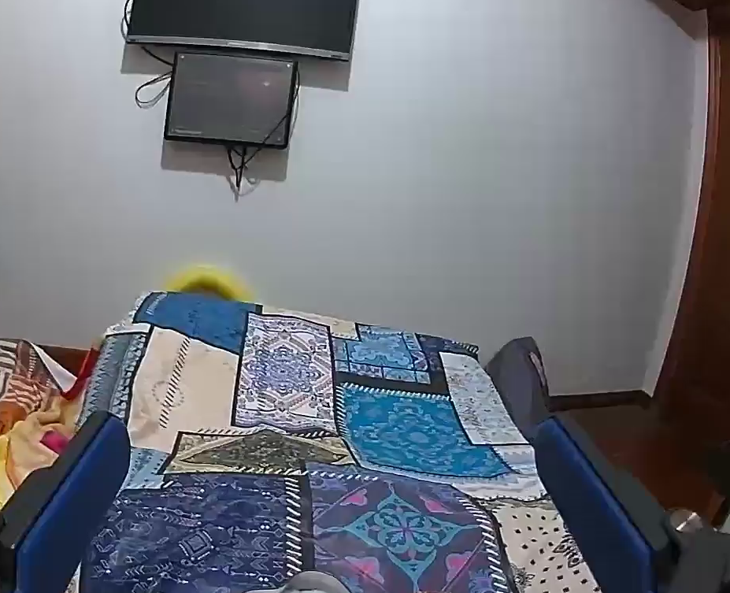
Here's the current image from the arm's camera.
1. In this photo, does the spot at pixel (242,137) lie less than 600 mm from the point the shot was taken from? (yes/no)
no
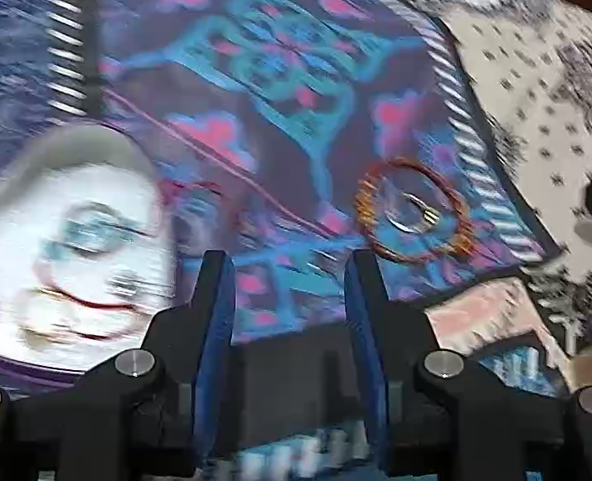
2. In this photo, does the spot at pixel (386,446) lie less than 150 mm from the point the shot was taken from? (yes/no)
yes
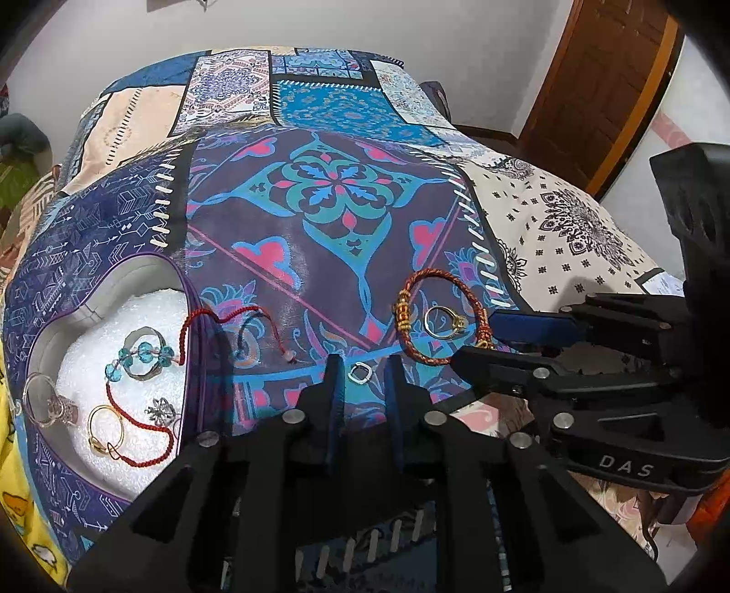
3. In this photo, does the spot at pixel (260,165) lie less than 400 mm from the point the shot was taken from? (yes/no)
yes
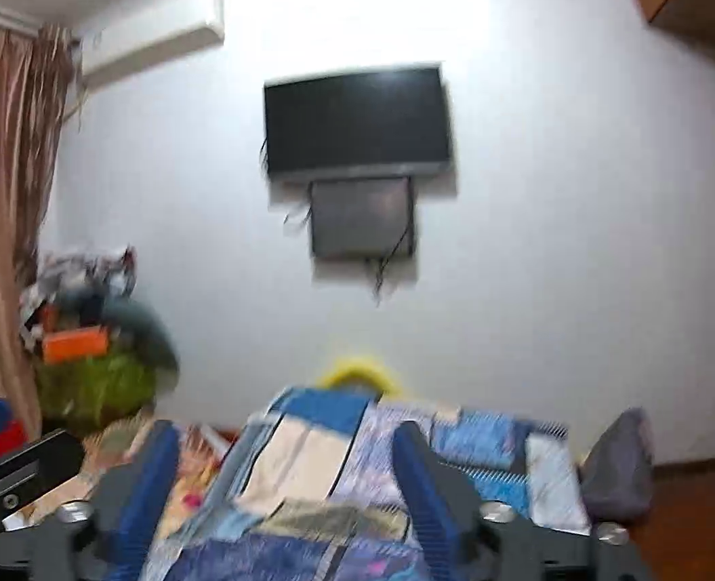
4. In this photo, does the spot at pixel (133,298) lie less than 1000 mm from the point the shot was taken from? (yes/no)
no
